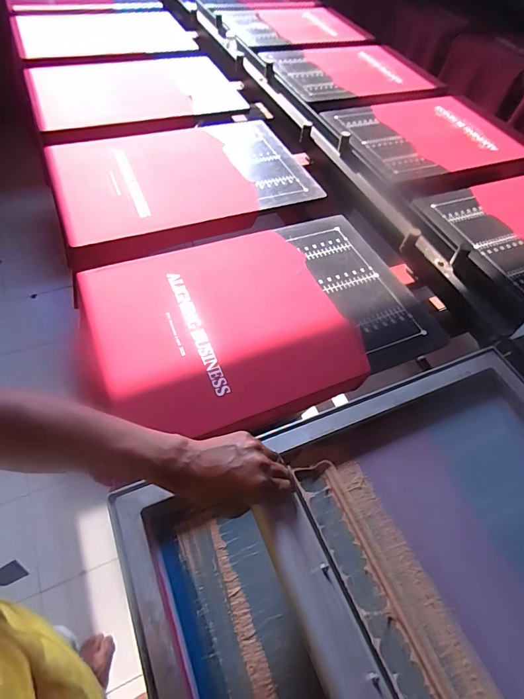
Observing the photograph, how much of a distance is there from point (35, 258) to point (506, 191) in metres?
1.750

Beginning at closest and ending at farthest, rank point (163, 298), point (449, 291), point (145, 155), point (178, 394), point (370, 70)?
point (178, 394) < point (163, 298) < point (449, 291) < point (145, 155) < point (370, 70)

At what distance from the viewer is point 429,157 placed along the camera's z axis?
108.8 centimetres

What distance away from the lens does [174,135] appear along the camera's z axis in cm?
102.1

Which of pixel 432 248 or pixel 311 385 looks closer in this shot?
pixel 311 385

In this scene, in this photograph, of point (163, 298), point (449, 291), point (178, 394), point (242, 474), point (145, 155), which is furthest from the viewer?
point (145, 155)

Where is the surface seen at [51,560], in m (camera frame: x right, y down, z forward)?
(-0.612, 0.612, 1.134)

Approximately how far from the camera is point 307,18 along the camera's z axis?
4.972 ft

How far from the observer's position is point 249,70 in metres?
1.247

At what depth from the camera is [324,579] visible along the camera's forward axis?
41.0 centimetres

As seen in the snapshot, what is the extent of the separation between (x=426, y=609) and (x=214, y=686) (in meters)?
0.258

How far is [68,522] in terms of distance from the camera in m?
1.193

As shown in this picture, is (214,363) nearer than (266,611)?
No

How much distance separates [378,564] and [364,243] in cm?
63.6

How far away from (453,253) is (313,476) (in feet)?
1.825

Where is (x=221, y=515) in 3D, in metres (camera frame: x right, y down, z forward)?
(-0.053, 0.218, 0.513)

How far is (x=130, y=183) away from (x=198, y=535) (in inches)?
30.40

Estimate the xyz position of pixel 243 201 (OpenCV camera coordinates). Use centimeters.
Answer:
(-4.3, -33.9, 89.6)

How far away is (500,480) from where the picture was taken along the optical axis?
57.3cm

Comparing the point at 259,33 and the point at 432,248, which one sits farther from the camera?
the point at 259,33

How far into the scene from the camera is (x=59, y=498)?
122.7cm

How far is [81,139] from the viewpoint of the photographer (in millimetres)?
1011

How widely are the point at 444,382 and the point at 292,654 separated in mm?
436
